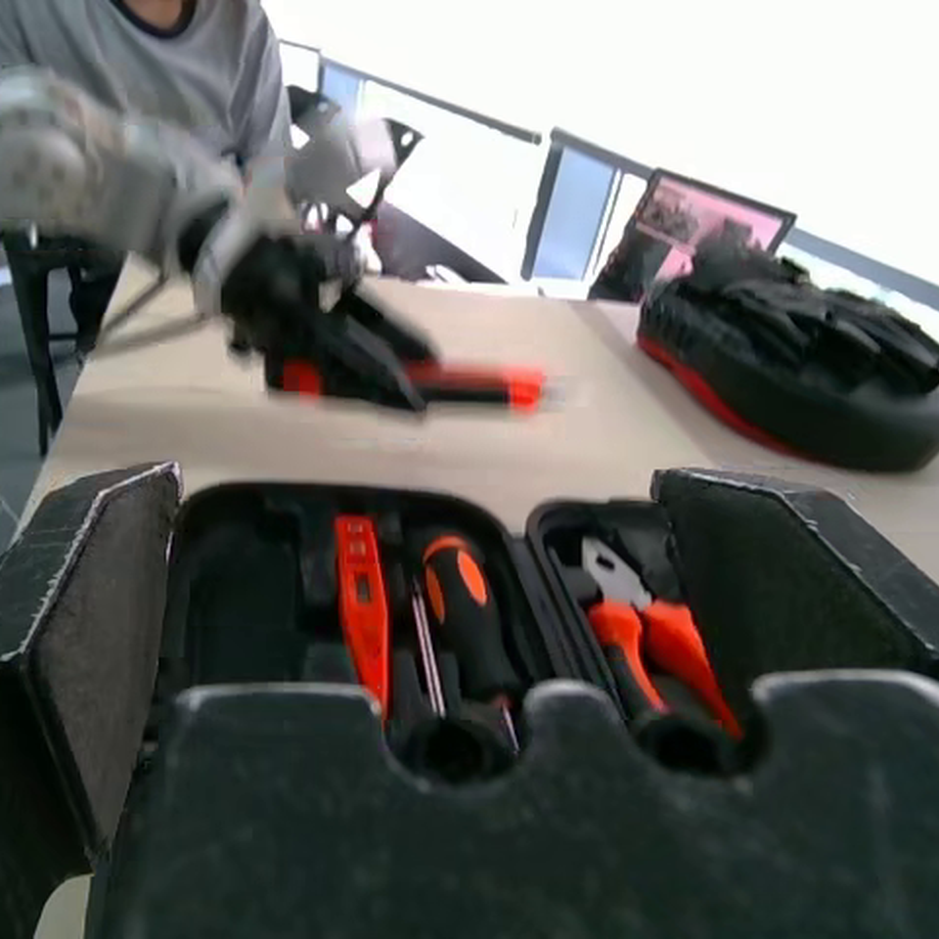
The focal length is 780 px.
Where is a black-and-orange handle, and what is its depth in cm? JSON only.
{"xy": [462, 601], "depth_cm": 29.0}
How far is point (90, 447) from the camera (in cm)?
38.3
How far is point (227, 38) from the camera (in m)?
1.004
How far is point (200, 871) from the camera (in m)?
0.043
